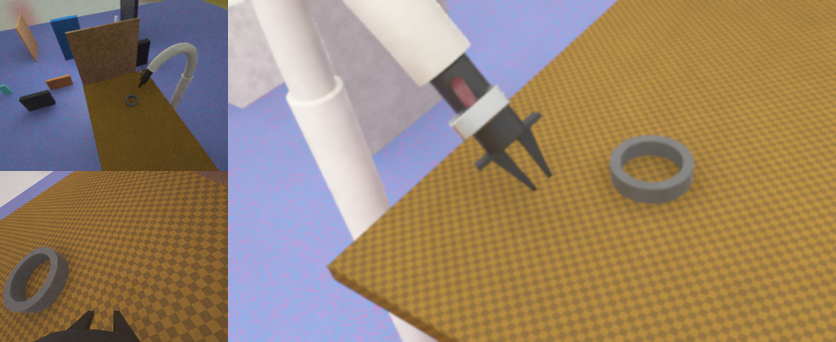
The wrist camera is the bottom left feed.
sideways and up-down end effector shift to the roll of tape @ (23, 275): 5.8 inches left; 0.9 inches up
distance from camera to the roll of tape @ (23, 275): 7.9 inches
